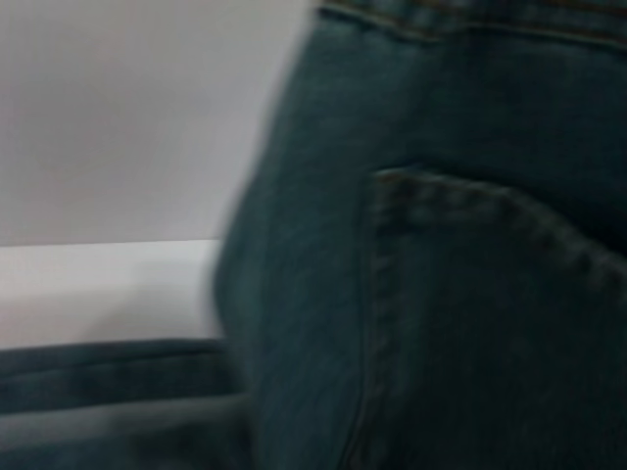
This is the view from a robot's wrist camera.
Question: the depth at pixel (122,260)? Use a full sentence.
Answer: Pixel (122,260) lies at roughly 37.2 cm from the camera.

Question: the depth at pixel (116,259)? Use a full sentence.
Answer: Pixel (116,259) lies at roughly 37.1 cm from the camera.

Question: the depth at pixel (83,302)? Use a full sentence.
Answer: Pixel (83,302) lies at roughly 33.1 cm from the camera.

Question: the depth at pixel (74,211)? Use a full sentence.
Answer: Pixel (74,211) lies at roughly 34.5 cm from the camera.

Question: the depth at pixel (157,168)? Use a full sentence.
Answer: Pixel (157,168) lies at roughly 35.2 cm from the camera.

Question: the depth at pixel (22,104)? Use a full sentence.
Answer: Pixel (22,104) lies at roughly 28.7 cm from the camera.

